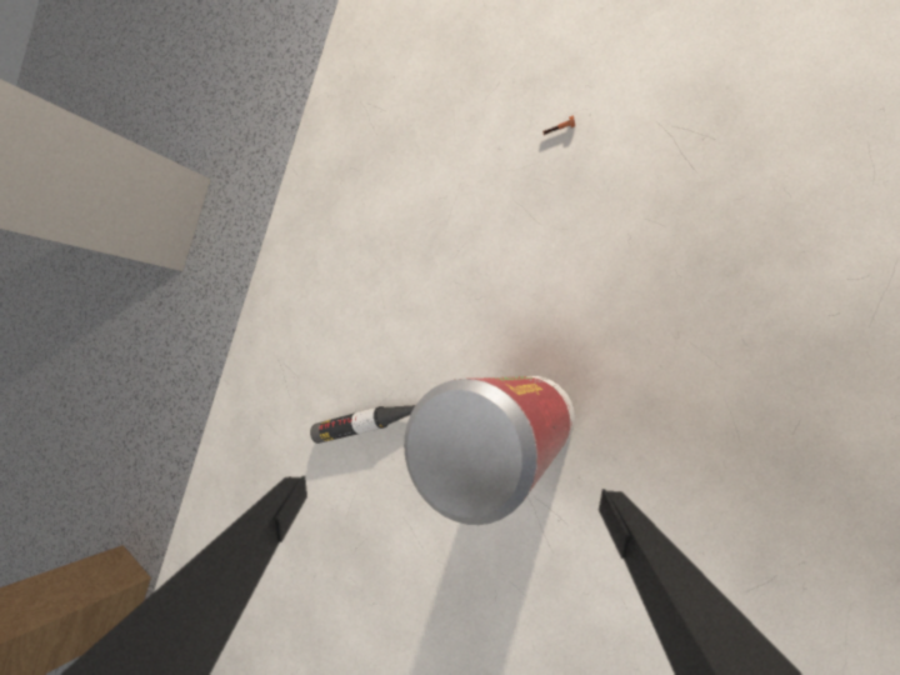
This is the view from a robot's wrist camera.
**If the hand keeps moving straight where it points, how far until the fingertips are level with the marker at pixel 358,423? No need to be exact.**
Around 16 cm to go.

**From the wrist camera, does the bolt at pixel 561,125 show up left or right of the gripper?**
Right, as far as I can tell.

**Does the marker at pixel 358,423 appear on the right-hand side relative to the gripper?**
No.

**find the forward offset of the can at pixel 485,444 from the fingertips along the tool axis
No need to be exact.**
Something like 2 cm.

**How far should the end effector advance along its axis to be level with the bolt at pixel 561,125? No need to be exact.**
Estimated 20 cm.

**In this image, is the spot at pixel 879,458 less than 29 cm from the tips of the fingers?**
Yes.

